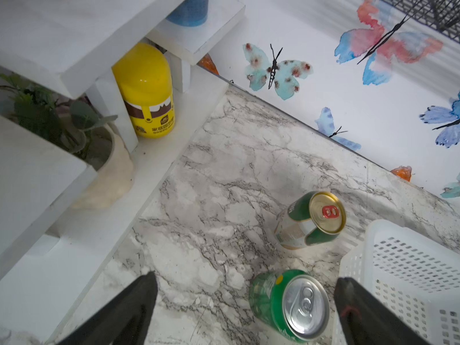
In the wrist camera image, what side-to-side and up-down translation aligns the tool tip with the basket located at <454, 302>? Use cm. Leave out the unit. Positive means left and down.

(-35.1, 23.6)

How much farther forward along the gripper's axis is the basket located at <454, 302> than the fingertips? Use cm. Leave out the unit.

13.6

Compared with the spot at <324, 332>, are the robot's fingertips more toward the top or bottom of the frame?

Top

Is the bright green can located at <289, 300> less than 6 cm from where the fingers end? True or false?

False

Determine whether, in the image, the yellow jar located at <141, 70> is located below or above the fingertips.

Above

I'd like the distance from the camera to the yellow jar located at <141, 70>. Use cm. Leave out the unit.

24.0

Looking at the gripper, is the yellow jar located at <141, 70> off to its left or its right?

left

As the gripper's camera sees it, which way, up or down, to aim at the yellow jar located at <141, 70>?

up

